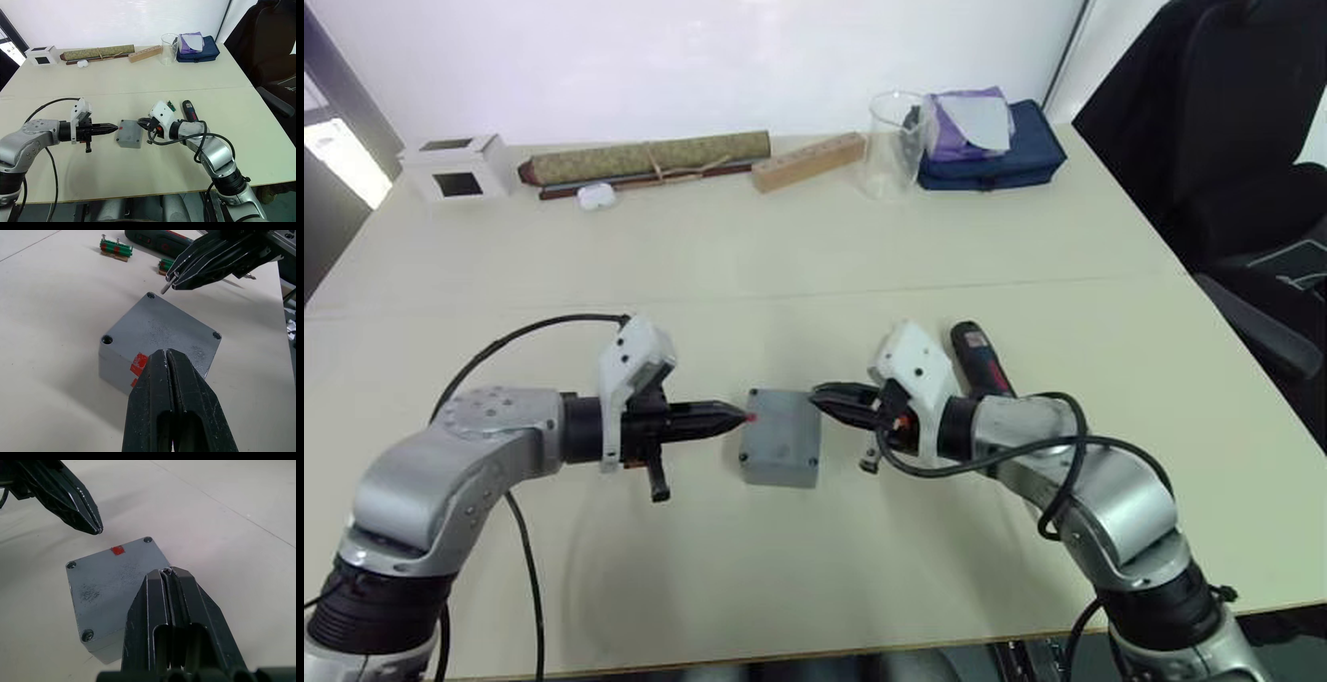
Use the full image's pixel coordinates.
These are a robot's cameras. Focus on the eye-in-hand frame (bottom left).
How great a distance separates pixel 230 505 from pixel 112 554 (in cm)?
23.3

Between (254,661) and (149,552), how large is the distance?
116 mm

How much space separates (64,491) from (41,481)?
1.9cm

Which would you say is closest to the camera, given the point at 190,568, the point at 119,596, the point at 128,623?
the point at 128,623

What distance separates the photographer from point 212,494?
315 mm

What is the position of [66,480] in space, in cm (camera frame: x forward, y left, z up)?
(13.2, 6.1, 6.7)

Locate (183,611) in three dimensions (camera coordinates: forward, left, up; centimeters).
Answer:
(6.3, -1.2, -1.4)

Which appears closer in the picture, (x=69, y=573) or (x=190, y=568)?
(x=69, y=573)

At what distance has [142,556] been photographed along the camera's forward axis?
146 millimetres

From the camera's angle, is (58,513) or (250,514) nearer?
(58,513)

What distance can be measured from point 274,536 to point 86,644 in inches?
10.10

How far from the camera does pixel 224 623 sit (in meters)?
0.062

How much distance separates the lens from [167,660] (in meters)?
0.062

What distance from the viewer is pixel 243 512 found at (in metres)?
0.274

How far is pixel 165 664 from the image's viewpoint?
0.199 feet

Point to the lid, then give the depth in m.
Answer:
(110, 585), 0.130 m

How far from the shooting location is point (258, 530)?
0.800ft

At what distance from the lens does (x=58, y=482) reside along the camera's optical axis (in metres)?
0.126
